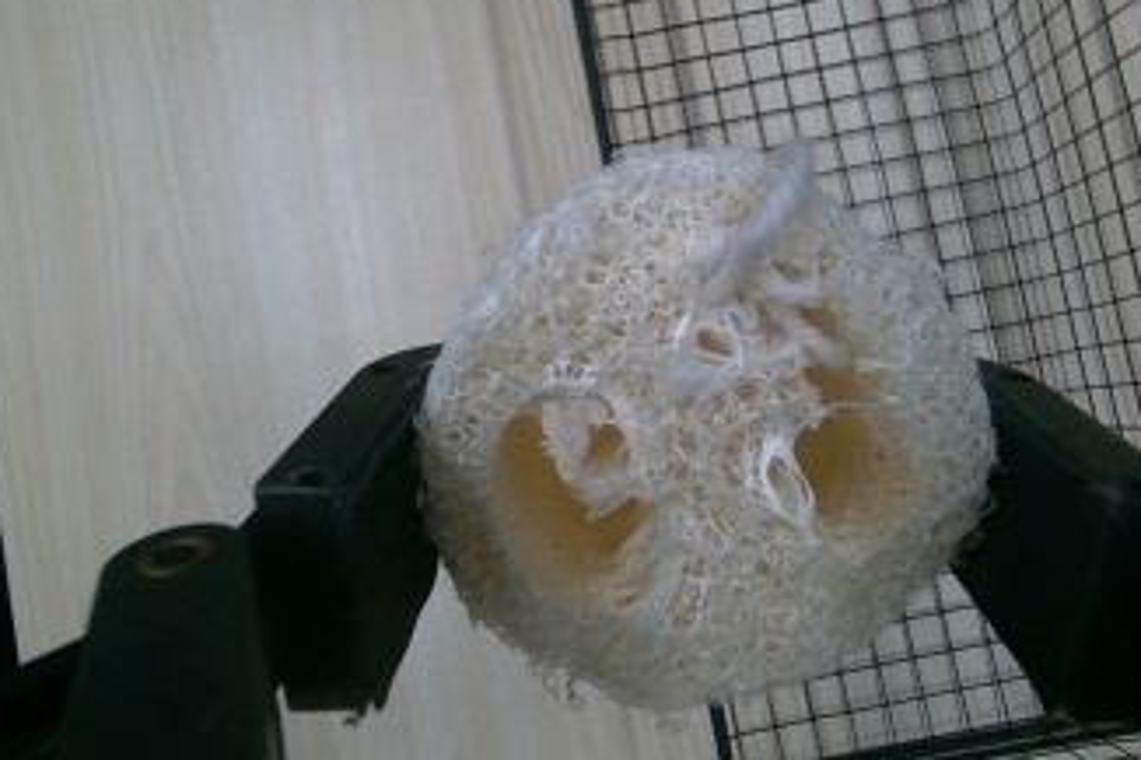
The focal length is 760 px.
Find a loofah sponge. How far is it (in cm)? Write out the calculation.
Pixel: (708, 436)
Endpoints: (501, 631), (887, 245)
Size in pixels = sqrt((887 - 501)^2 + (631 - 245)^2) = 546 px
Physical size ≈ 5.6 cm
Distance = focal length * physical size / size in pixels = 760 * 5.6 / 546 = 7.8 cm
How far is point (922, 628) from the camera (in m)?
0.257
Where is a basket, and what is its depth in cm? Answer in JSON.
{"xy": [943, 47], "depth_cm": 27.1}
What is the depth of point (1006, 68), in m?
0.267
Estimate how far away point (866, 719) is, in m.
0.258
